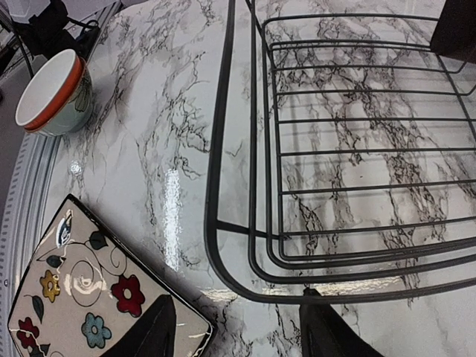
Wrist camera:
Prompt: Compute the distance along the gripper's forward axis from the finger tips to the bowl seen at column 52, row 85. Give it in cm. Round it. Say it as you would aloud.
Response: twenty-two centimetres

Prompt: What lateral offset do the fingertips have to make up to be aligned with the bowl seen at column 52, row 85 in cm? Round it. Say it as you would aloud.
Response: left by twenty-three centimetres

